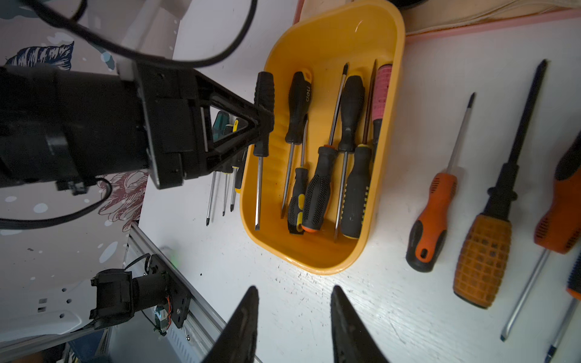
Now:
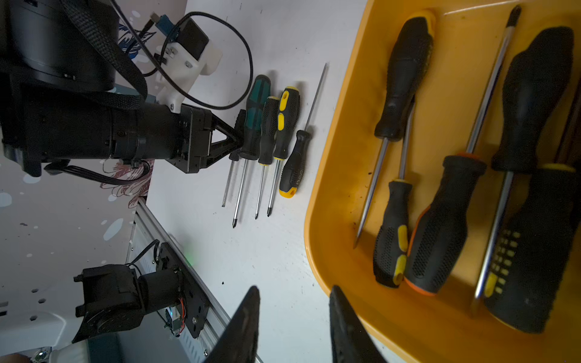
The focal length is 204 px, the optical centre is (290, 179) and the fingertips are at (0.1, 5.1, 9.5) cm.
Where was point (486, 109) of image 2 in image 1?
[336, 119]
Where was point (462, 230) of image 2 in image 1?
[326, 189]
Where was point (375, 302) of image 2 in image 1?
[292, 246]
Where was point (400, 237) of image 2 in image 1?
[299, 201]
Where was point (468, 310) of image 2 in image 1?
[333, 238]
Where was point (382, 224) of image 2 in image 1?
[292, 196]
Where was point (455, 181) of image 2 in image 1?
[322, 161]
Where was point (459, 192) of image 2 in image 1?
[324, 167]
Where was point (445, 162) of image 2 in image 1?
[318, 151]
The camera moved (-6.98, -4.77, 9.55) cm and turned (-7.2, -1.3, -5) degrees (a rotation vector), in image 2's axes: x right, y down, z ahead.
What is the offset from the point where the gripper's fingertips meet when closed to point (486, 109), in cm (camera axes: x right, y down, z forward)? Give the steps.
In image 1: (336, 119)
Lens distortion: small
Without the rotation = (336, 119) rotated by (7.2, 1.3, 5) degrees = (350, 94)
Shift in x = 350 − 486 = -136 px
Pixels from centre = 350 − 290 = 60 px
Depth = (focal length × move right − pixels from centre × move ahead) ÷ shift = (204 × (-6.98) − 60 × 9.55) ÷ (-136) = (-1423.92 − 573) ÷ (-136) = -1996.92 ÷ (-136) = 14.7 cm
Right of the camera ≈ 14.2 cm
Down from the camera ≈ -4.7 cm
From the fingertips = (right, down, depth) − fingertips = (14.2, -4.7, 14.7) − (0.1, 5.1, 9.5) = (14.1, -9.8, 5.2) cm
If I closed now, would that point be between the fingertips? no
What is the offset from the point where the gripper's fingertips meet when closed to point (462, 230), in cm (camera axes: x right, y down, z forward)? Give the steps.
In image 1: (326, 189)
Lens distortion: small
Without the rotation = (326, 189) rotated by (7.2, 1.3, 5) degrees = (331, 167)
Shift in x = 331 − 462 = -131 px
Pixels from centre = 331 − 290 = 41 px
Depth = (focal length × move right − pixels from centre × move ahead) ÷ shift = (204 × (-6.98) − 41 × 9.55) ÷ (-131) = (-1423.92 − 391.55) ÷ (-131) = -1815.47 ÷ (-131) = 13.9 cm
Right of the camera ≈ 11.7 cm
Down from the camera ≈ 3.2 cm
From the fingertips = (right, down, depth) − fingertips = (11.7, 3.2, 13.9) − (0.1, 5.1, 9.5) = (11.6, -1.9, 4.4) cm
If I closed now, would that point be between the fingertips? no
